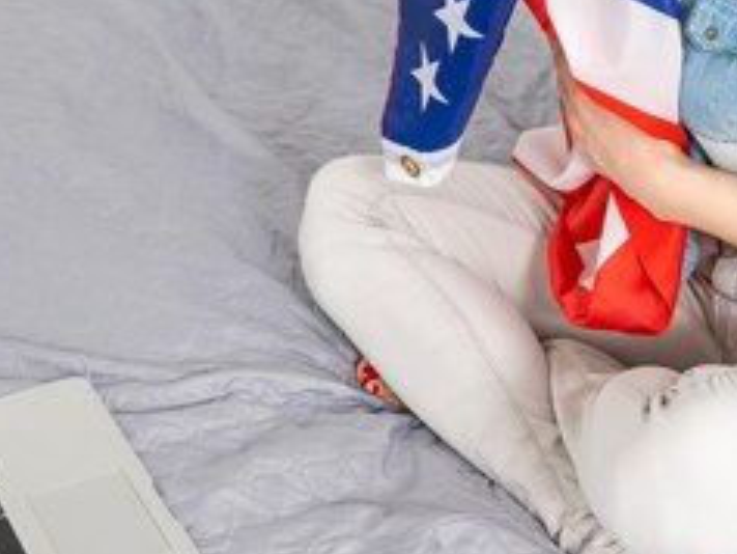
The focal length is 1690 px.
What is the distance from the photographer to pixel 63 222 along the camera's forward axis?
1.54 metres

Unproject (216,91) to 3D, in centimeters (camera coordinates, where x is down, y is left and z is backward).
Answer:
(-19, 16, -175)

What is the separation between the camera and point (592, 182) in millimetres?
1393

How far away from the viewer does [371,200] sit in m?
1.47

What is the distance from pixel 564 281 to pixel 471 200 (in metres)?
0.14

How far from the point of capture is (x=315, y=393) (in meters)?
1.40

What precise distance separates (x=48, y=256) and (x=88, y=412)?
0.72ft

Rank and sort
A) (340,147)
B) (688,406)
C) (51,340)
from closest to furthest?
(688,406), (51,340), (340,147)

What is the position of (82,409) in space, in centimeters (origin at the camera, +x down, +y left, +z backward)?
(10, 23, -133)

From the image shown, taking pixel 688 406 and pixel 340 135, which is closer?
pixel 688 406

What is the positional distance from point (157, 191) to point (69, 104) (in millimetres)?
179

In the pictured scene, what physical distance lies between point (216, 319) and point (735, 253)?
0.43 metres

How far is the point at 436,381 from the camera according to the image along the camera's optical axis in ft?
4.44

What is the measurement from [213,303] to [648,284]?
38 centimetres

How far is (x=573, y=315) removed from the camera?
1.35 metres

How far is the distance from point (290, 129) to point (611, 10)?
1.74 feet

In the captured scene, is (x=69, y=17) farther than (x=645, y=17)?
Yes

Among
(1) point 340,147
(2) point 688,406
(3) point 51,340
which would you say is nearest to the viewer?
(2) point 688,406

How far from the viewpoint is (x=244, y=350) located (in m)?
1.42

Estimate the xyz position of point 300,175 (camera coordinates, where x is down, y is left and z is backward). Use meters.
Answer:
(-0.10, 0.07, -1.64)

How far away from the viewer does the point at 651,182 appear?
1246 millimetres

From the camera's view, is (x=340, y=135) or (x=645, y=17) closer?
(x=645, y=17)

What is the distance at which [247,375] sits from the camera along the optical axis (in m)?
1.39
